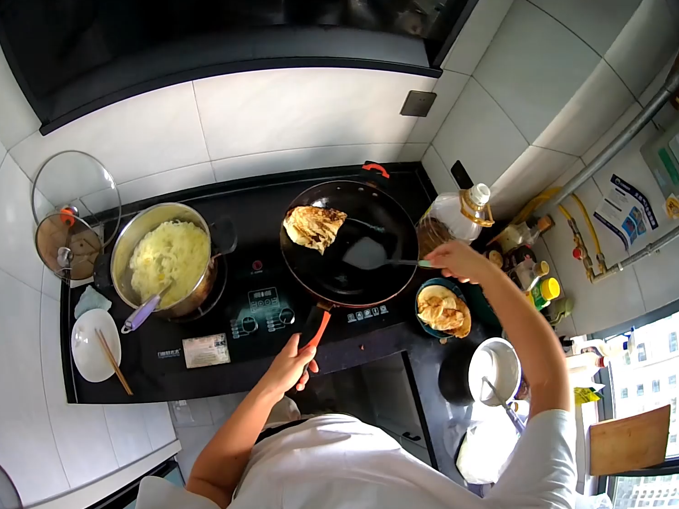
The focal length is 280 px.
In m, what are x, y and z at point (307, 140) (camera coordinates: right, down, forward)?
(-0.089, -0.321, 0.737)

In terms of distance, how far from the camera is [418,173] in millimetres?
983

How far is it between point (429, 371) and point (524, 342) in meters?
0.44

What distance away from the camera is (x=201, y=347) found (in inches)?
24.46

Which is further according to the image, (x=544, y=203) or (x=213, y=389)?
(x=544, y=203)

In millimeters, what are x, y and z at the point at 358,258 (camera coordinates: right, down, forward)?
(46, 10, 685)

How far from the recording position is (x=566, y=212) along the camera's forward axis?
2.131ft

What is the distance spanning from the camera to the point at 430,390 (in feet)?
2.26

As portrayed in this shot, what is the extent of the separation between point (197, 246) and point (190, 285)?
0.322 feet

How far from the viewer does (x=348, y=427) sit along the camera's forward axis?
17.24 inches

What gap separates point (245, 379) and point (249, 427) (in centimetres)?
28.6

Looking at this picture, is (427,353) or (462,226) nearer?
(462,226)

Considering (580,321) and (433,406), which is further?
(580,321)

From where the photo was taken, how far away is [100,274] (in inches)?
17.84

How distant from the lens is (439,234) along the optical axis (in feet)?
2.24

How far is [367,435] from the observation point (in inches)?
16.59

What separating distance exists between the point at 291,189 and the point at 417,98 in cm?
43.7

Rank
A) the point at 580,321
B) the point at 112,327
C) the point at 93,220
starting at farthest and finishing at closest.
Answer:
1. the point at 580,321
2. the point at 93,220
3. the point at 112,327

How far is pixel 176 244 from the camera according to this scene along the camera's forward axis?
0.57 meters

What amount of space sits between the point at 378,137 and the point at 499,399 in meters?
0.86

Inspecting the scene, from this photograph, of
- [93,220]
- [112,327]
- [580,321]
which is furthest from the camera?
[580,321]

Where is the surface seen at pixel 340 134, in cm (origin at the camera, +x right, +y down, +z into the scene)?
(0.4, -34.6, 75.1)

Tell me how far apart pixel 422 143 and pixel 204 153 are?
2.269 feet
